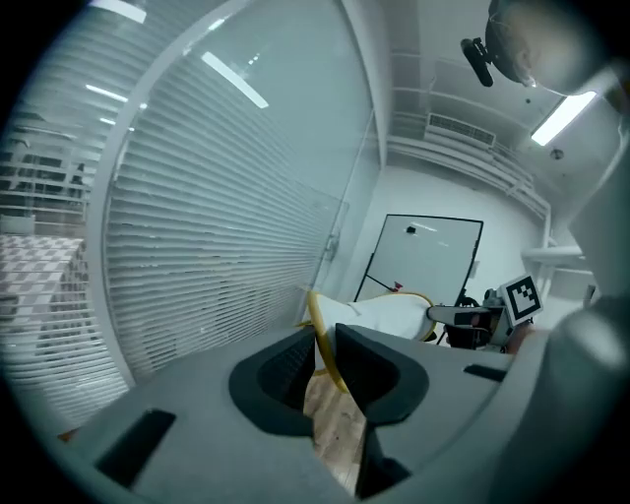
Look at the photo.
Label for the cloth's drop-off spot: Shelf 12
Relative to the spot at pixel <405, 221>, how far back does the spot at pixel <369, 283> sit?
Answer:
0.562 m
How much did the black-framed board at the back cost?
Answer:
The photo can't show what the board cost.
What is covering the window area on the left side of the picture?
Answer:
Horizontal blinds
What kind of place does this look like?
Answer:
An indoor office or lab room
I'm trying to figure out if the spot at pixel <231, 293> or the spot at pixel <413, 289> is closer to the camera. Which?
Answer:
The spot at pixel <231, 293>
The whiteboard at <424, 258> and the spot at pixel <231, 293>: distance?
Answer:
1.581 m
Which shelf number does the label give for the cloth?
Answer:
Shelf 12
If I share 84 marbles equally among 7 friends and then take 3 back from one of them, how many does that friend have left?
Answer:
That friend has 9 marbles left.
